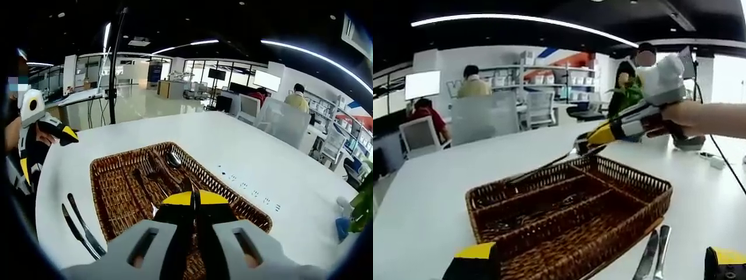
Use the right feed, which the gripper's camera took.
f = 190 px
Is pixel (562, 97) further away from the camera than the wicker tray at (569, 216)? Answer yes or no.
Yes.

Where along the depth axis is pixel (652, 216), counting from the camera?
27 centimeters.

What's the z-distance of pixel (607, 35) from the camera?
399 centimeters.

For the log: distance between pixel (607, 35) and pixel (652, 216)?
471 centimeters.

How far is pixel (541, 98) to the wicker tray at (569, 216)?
262 centimeters.

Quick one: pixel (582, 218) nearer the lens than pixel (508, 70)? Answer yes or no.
Yes.

